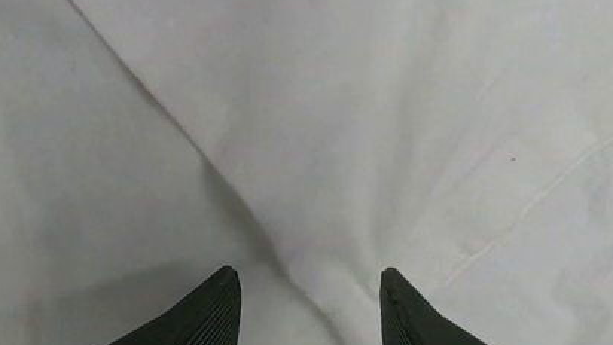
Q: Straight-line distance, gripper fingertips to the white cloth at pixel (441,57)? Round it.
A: 8 centimeters
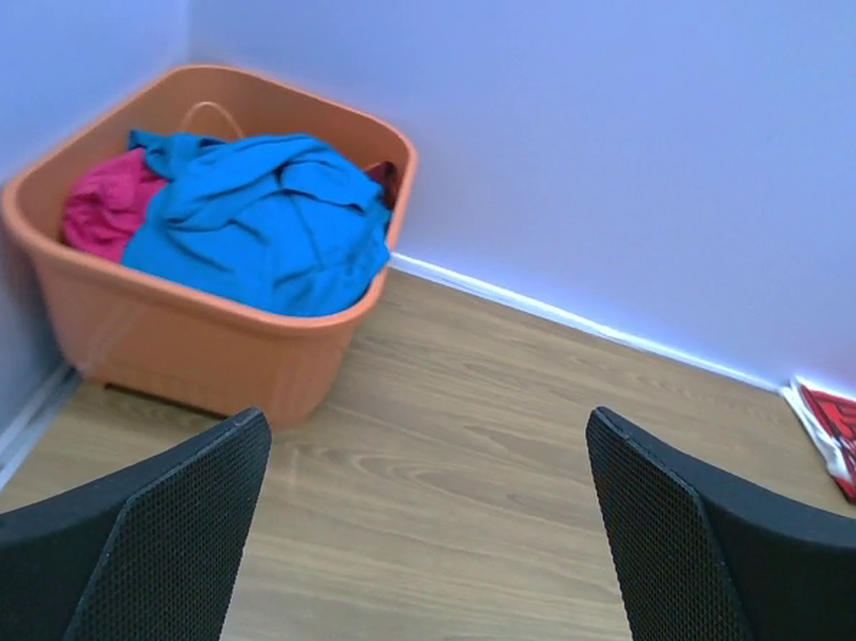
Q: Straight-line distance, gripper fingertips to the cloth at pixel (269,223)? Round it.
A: 41 centimeters
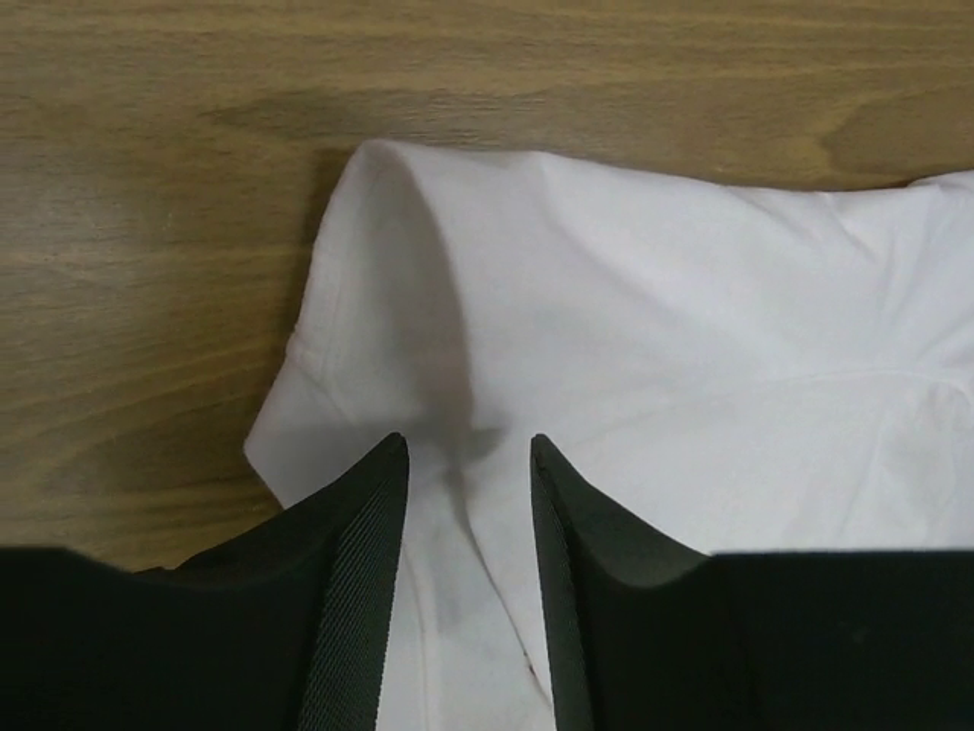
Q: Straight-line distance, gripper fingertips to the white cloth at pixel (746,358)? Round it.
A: 11 centimeters
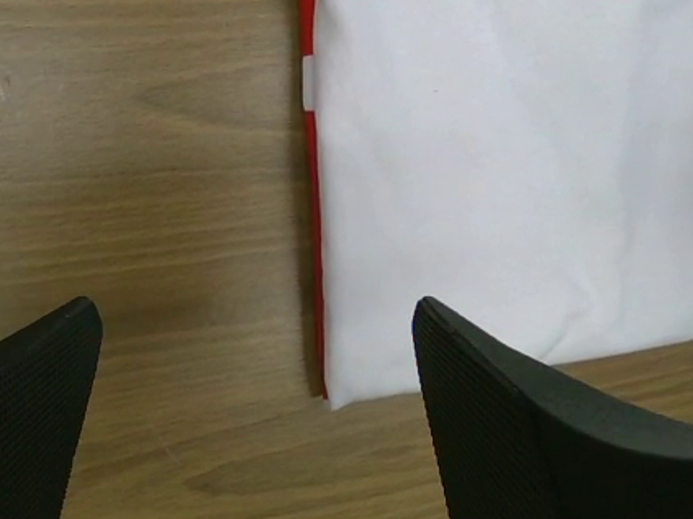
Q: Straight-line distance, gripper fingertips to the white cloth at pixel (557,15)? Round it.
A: 17 centimeters
